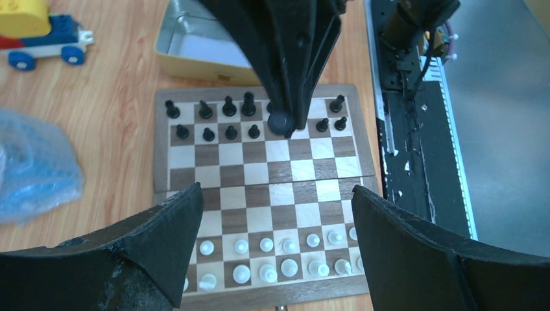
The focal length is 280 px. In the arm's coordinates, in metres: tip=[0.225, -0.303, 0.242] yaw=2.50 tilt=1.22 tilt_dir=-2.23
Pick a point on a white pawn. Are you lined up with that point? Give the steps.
White pawn: at (312, 241)
Going straight down, the gripper lands at: (268, 227)
Error right in the picture ~ 0.053 m
Error up in the picture ~ -0.016 m
Picture right, in the arm's axes = (cos(yaw), sin(yaw)) = (cos(2.50), sin(2.50)) = (-0.801, 0.598)
Picture up, in the arm's axes = (-sin(yaw), cos(yaw)) = (-0.598, -0.801)
Move = error right * picture right + error up * picture up = 0.053 * (-0.801, 0.598) + (-0.016) * (-0.598, -0.801) = (-0.033, 0.045) m
Target = tip + move = (0.225, -0.303) + (-0.033, 0.045) = (0.192, -0.258) m
Distance to move = sqrt((-0.033)**2 + 0.045**2) = 0.056 m
Lined up (within 0.02 m)? 0.056 >= 0.02, so no
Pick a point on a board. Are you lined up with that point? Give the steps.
Board: at (277, 181)
Going straight down, the gripper lands at: (268, 227)
Error right in the picture ~ 0.010 m
Error up in the picture ~ 0.057 m
Picture right, in the arm's axes = (cos(yaw), sin(yaw)) = (cos(2.50), sin(2.50)) = (-0.801, 0.598)
Picture up, in the arm's axes = (-sin(yaw), cos(yaw)) = (-0.598, -0.801)
Move = error right * picture right + error up * picture up = 0.010 * (-0.801, 0.598) + 0.057 * (-0.598, -0.801) = (-0.042, -0.040) m
Target = tip + move = (0.225, -0.303) + (-0.042, -0.040) = (0.183, -0.343) m
Distance to move = sqrt((-0.042)**2 + (-0.040)**2) = 0.058 m
Lined up (within 0.02 m)? 0.058 >= 0.02, so no
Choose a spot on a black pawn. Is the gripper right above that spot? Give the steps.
Black pawn: at (172, 110)
Going straight down, the gripper lands at: (268, 227)
Error right in the picture ~ -0.129 m
Error up in the picture ~ 0.144 m
Picture right, in the arm's axes = (cos(yaw), sin(yaw)) = (cos(2.50), sin(2.50)) = (-0.801, 0.598)
Picture up, in the arm's axes = (-sin(yaw), cos(yaw)) = (-0.598, -0.801)
Move = error right * picture right + error up * picture up = -0.129 * (-0.801, 0.598) + 0.144 * (-0.598, -0.801) = (0.017, -0.192) m
Target = tip + move = (0.225, -0.303) + (0.017, -0.192) = (0.242, -0.495) m
Distance to move = sqrt(0.017**2 + (-0.192)**2) = 0.193 m
Lined up (within 0.02 m)? 0.193 >= 0.02, so no
